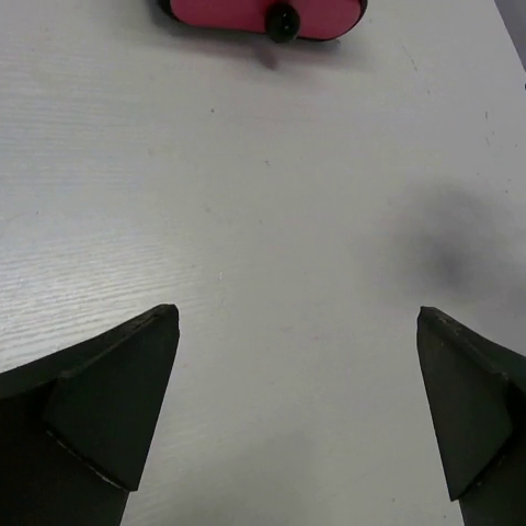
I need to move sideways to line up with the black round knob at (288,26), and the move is 1.5 cm to the left.
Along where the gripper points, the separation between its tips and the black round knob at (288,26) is 28.9 cm.
